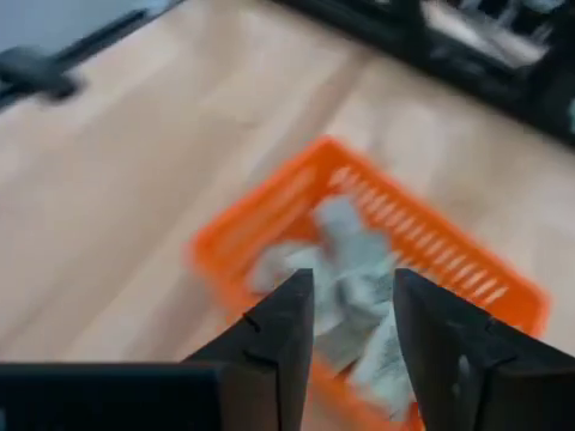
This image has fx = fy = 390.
pixel (37, 196) camera depth - 232 mm
pixel (400, 102) ↔ pixel (429, 398) distance - 320 mm
d(pixel (478, 105), pixel (512, 105)) - 31 mm
depth at pixel (464, 334) - 65 mm
nearest to cam (pixel (429, 398)|pixel (512, 105)) - pixel (429, 398)
distance pixel (464, 334) to pixel (37, 196) - 243 mm
